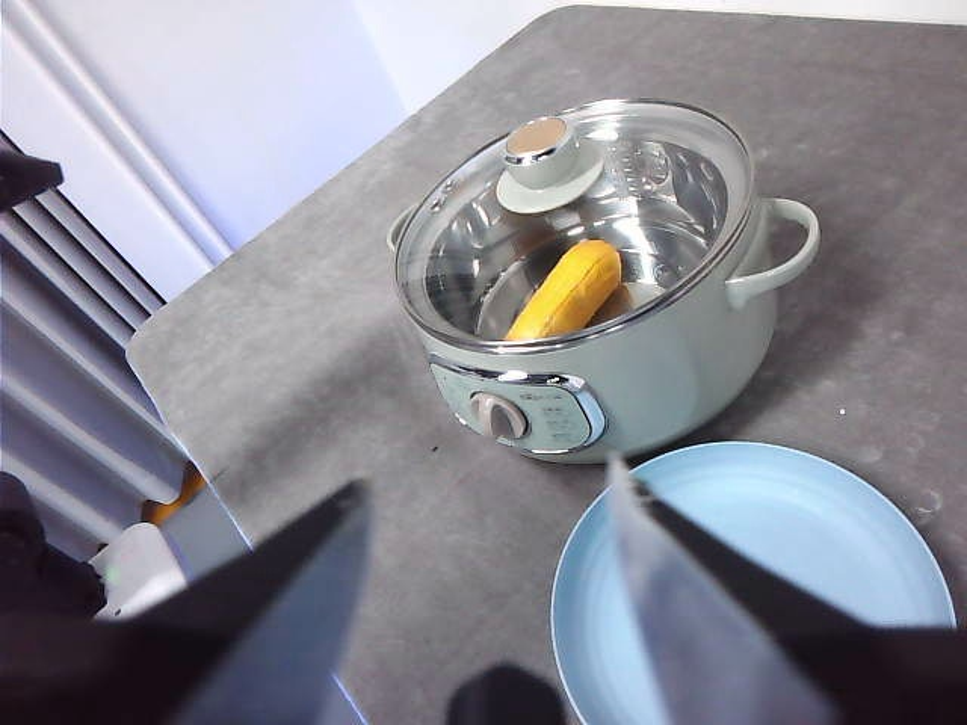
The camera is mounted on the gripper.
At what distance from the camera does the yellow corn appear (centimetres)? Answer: 47.5 cm
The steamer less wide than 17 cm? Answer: nope
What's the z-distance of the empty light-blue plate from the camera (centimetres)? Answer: 38.8 cm
